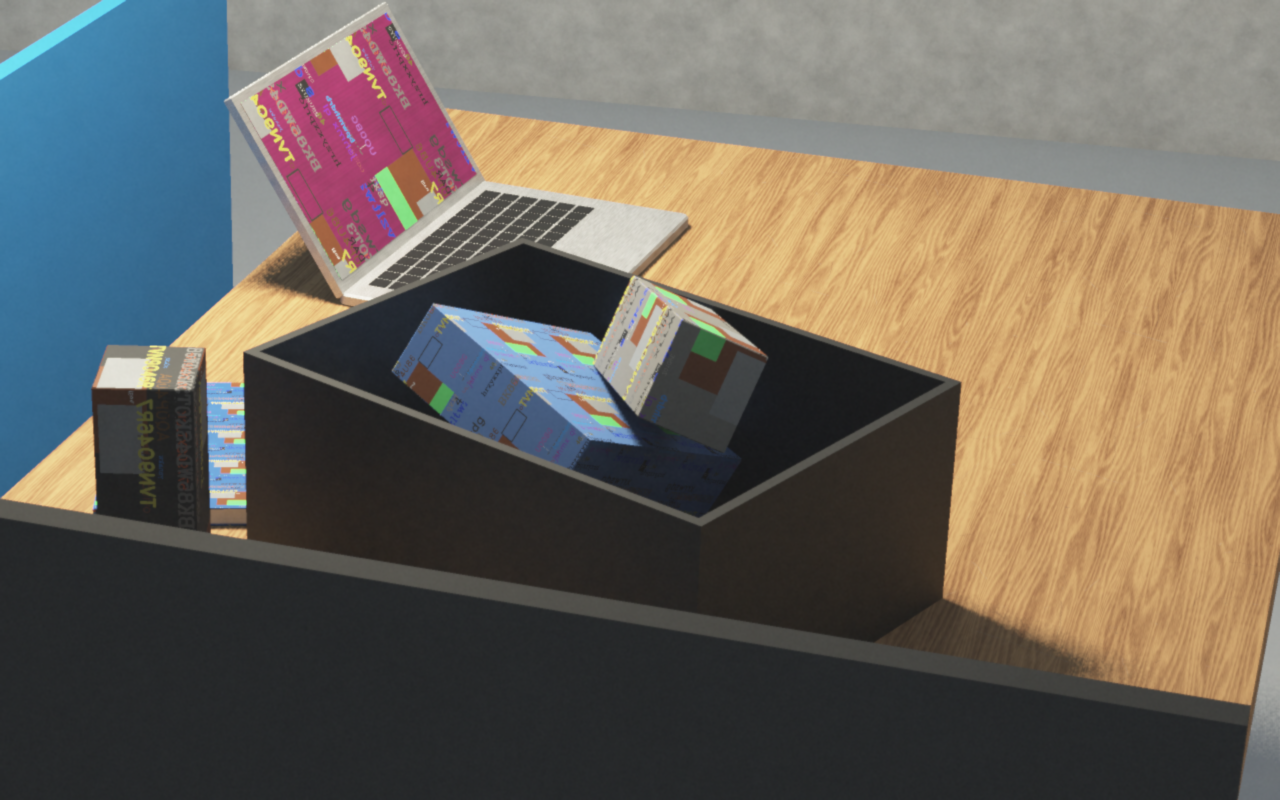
The distance between the lens and the box located at (554, 405) is 2.00m.
In camera coordinates, the laptop located at (407, 172) has a depth of 2.73m.
Relative to the surface at (57, 442), the surface at (633, 117) is further back by 2.68m.
The actual distance between the laptop located at (407, 172) and the box located at (554, 405) is close to 0.77m.
The distance of the surface at (476, 252) from the surface at (57, 442) is about 0.49m.
